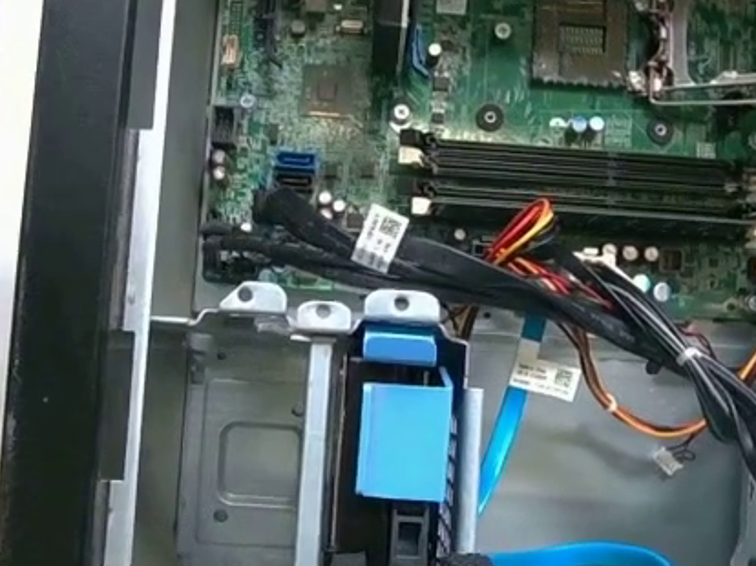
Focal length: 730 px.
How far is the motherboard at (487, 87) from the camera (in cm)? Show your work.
Physical span ≈ 22.7 cm
Endpoints: (214, 83), (747, 91)
Span in pixels = √((747 - 214)² + (91 - 83)²) = 533 px
Distance = focal length · physical span / span in pixels = 730 · 22.7 / 533 = 31.1 cm
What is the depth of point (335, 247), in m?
0.245
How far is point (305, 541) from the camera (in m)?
0.168
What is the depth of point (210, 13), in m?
0.306
